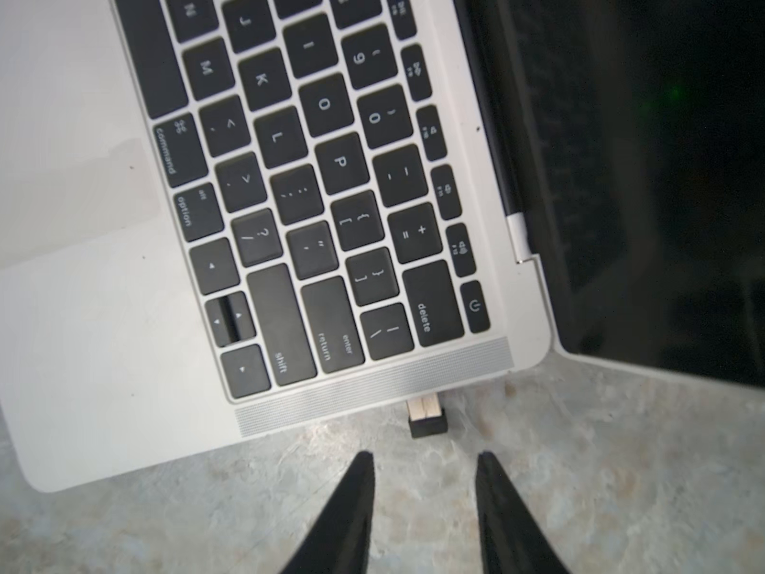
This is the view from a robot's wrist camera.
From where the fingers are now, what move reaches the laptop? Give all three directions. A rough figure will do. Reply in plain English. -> Approximately 0.13 metres to the left, 0.03 metres up and 0.04 metres forward.
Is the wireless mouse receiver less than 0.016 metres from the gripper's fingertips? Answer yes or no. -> no
